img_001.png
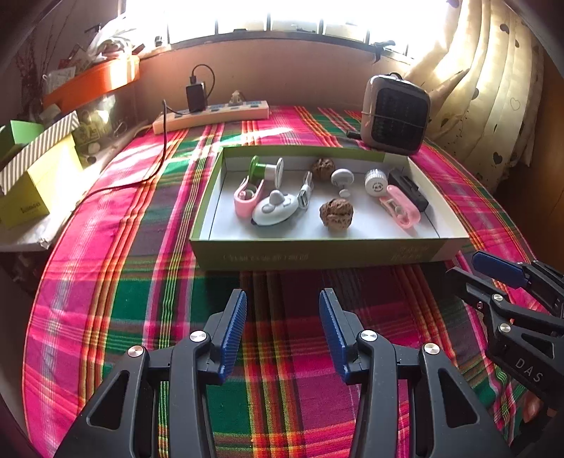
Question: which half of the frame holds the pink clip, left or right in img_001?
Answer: right

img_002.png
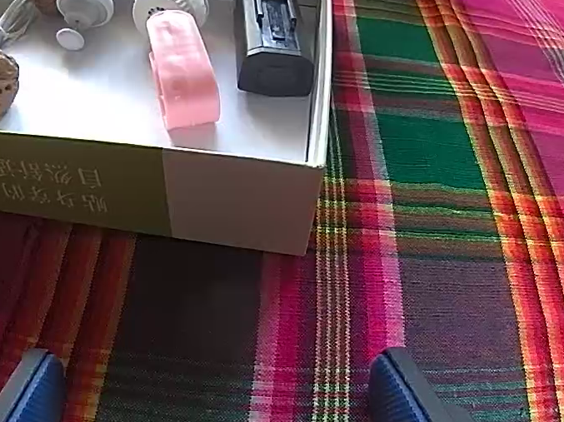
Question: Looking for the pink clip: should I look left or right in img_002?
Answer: left

